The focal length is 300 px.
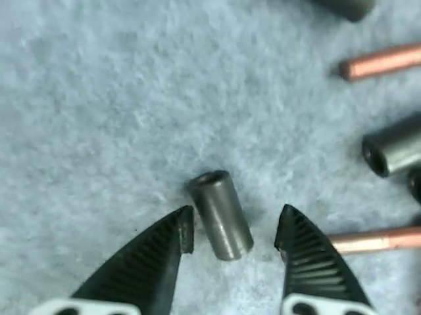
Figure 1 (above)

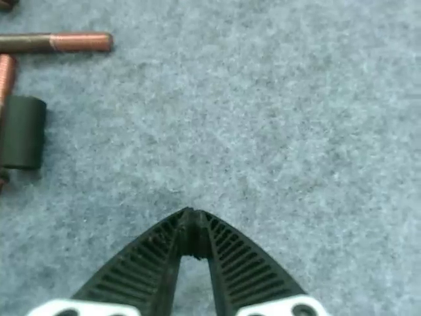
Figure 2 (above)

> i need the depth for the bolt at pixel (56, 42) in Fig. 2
Approx. 154 millimetres.
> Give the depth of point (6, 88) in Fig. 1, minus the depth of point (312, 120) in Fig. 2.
-35 millimetres.
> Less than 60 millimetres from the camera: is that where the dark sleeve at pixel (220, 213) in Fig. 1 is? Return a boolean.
False
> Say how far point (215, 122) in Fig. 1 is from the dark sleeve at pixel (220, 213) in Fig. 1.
Approx. 37 millimetres.
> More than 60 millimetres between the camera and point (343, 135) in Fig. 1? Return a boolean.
True
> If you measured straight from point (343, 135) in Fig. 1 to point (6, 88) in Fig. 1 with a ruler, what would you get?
Approx. 136 millimetres.
